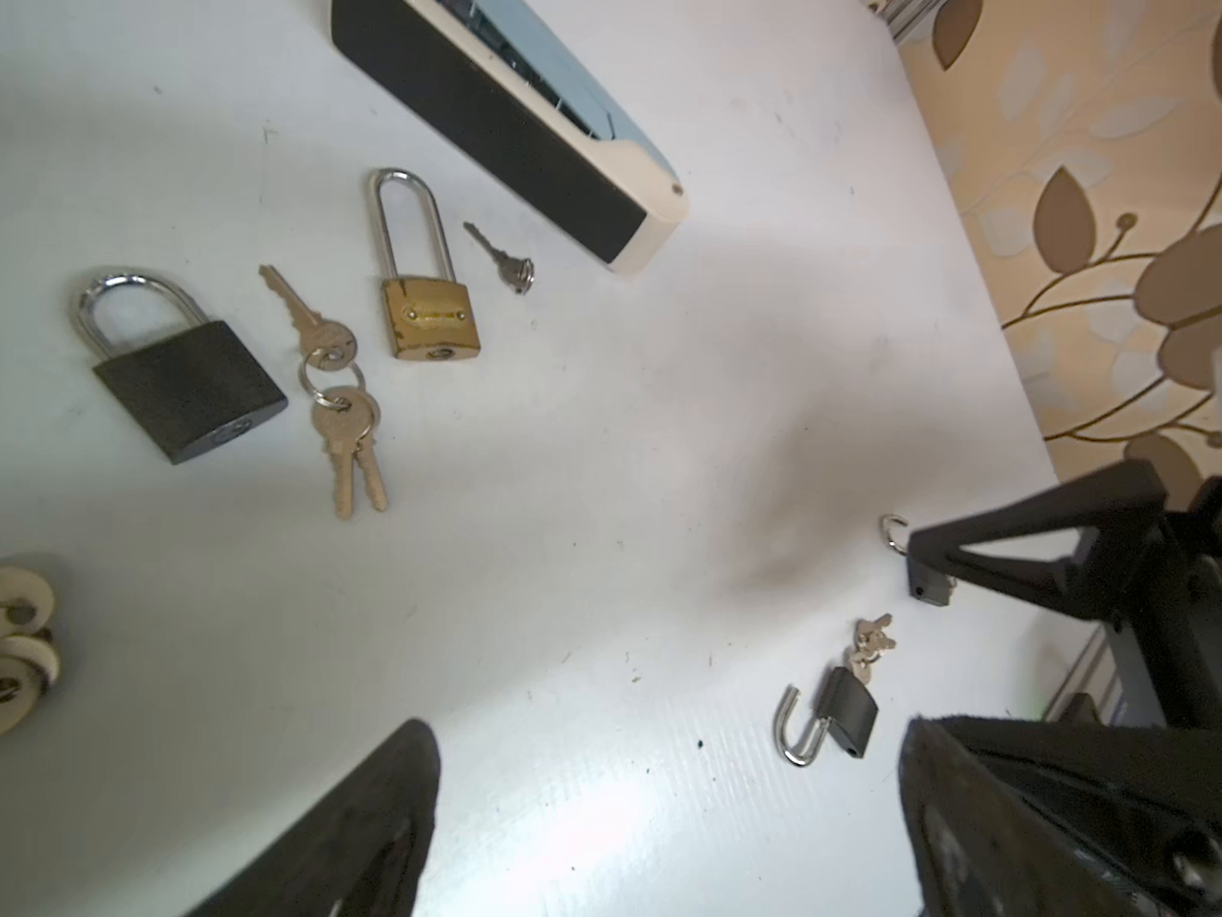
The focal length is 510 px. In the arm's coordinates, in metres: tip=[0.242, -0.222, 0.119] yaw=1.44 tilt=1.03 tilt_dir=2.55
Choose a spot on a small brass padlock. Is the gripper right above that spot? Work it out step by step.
Small brass padlock: at (426, 303)
Going straight down, the gripper lands at: (479, 728)
Gap right in the picture ≈ -0.044 m
Gap up in the picture ≈ 0.134 m
Picture right, in the arm's axes = (cos(yaw), sin(yaw)) = (cos(1.44), sin(1.44)) = (0.130, 0.991)
Picture up, in the arm's axes = (-sin(yaw), cos(yaw)) = (-0.991, 0.130)
Move = gap right * picture right + gap up * picture up = -0.044 * (0.130, 0.991) + 0.134 * (-0.991, 0.130) = (-0.139, -0.026) m
Target = tip + move = (0.242, -0.222) + (-0.139, -0.026) = (0.103, -0.248) m
Distance to move = sqrt((-0.139)^2 + (-0.026)^2) = 0.141 m
Lined up (within 0.02 m)? 0.141 >= 0.02, so no
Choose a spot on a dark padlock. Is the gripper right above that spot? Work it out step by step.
Dark padlock: at (192, 387)
Going straight down, the gripper lands at: (479, 728)
Gap right in the picture ≈ -0.096 m
Gap up in the picture ≈ 0.085 m
Picture right, in the arm's axes = (cos(yaw), sin(yaw)) = (cos(1.44), sin(1.44)) = (0.130, 0.991)
Picture up, in the arm's axes = (-sin(yaw), cos(yaw)) = (-0.991, 0.130)
Move = gap right * picture right + gap up * picture up = -0.096 * (0.130, 0.991) + 0.085 * (-0.991, 0.130) = (-0.097, -0.084) m
Target = tip + move = (0.242, -0.222) + (-0.097, -0.084) = (0.145, -0.306) m
Distance to move = sqrt((-0.097)^2 + (-0.084)^2) = 0.128 m
Lined up (within 0.02 m)? 0.128 >= 0.02, so no
